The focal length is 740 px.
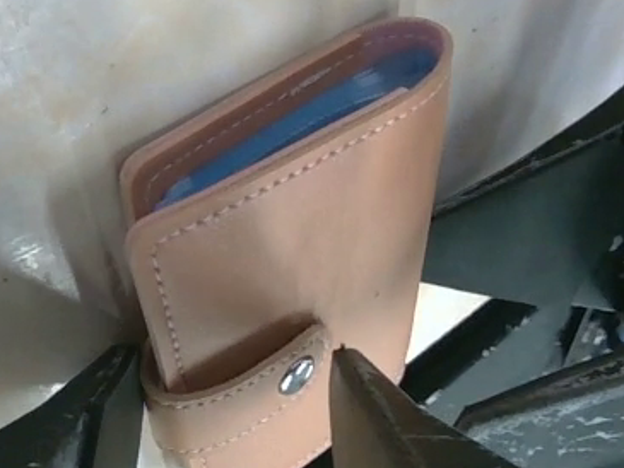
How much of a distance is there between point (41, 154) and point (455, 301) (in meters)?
0.191

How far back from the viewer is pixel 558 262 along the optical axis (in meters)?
0.214

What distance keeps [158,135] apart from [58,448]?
2.26 inches

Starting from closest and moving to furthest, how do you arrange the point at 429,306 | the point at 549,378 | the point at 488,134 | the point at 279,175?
the point at 279,175 → the point at 549,378 → the point at 488,134 → the point at 429,306

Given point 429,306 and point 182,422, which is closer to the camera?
point 182,422

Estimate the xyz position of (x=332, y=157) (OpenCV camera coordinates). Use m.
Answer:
(0.003, -0.013, 0.132)

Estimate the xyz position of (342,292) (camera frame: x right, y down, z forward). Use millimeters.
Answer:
(6, 13, 157)

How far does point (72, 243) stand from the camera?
122mm

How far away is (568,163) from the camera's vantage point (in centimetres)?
19.6

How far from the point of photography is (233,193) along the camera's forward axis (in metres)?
0.122

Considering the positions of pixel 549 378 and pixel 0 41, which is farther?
pixel 549 378

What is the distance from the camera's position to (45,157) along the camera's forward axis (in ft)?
0.359

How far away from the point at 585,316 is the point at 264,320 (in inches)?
11.37

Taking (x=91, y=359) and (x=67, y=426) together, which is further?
(x=91, y=359)

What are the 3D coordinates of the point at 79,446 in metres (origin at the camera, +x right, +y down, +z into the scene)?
(-0.030, 0.028, 0.092)

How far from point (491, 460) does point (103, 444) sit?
0.048m

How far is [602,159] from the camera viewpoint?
0.649ft

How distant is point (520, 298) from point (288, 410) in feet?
0.290

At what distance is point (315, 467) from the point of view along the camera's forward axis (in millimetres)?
269

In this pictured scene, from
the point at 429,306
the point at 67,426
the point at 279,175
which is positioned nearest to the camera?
the point at 67,426

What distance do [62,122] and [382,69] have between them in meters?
0.066

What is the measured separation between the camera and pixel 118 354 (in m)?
0.131

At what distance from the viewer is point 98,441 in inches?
3.57
